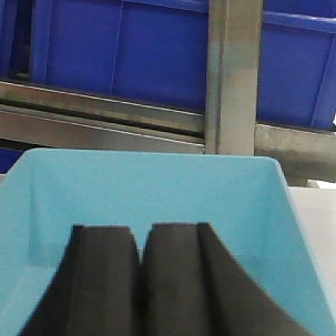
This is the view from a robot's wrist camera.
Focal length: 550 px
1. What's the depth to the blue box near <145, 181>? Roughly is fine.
53 centimeters
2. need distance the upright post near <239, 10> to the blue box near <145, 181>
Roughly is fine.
26 centimeters
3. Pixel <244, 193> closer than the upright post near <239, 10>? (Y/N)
Y
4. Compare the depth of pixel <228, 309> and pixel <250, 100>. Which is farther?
Pixel <250, 100>
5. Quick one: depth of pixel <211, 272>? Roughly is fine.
10 centimeters
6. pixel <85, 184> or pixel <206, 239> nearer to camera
Pixel <206, 239>
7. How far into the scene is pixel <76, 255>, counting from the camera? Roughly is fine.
10 centimeters
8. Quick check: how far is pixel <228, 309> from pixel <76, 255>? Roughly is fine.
3 centimeters
